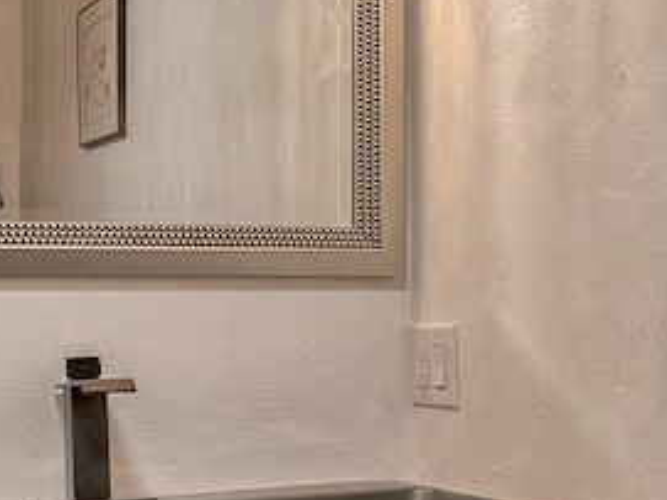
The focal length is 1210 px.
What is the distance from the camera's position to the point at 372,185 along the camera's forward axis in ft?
5.88

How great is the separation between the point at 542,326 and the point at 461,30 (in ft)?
1.51

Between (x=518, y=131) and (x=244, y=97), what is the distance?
412 millimetres

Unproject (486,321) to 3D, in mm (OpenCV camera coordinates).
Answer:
(209, 98, 1641)

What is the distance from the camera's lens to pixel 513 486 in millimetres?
1578

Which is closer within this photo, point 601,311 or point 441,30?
point 601,311

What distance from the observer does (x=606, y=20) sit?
4.59 ft

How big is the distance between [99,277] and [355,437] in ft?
1.47

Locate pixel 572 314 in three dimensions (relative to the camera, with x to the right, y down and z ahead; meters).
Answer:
(0.29, 0.08, 1.46)

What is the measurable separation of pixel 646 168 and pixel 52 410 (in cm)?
83

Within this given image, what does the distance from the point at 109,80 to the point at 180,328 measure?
352 mm

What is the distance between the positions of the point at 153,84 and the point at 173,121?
0.06m

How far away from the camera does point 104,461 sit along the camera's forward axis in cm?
158

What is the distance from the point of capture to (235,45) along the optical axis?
68.6 inches

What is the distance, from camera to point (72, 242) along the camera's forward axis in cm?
162

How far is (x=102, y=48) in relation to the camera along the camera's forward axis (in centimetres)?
164

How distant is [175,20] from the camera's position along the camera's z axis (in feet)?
5.58

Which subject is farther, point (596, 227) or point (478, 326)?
point (478, 326)

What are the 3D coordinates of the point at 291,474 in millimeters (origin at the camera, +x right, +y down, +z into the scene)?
(-60, 324, 1735)

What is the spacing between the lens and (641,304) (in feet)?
4.37
